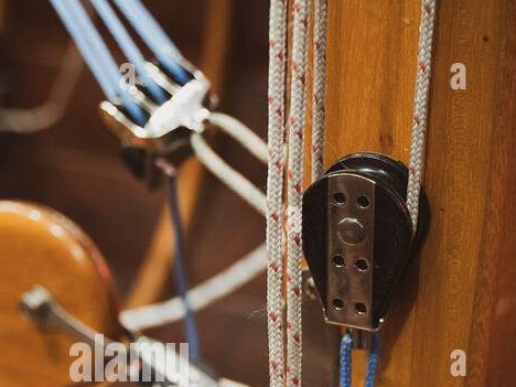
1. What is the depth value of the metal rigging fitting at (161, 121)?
26.9 inches
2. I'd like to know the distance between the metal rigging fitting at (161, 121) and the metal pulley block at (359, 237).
5.0 inches
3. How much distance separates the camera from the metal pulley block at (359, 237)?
23.7 inches
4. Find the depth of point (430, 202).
23.6 inches
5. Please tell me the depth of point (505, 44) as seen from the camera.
22.3 inches
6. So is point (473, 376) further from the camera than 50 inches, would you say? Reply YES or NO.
NO
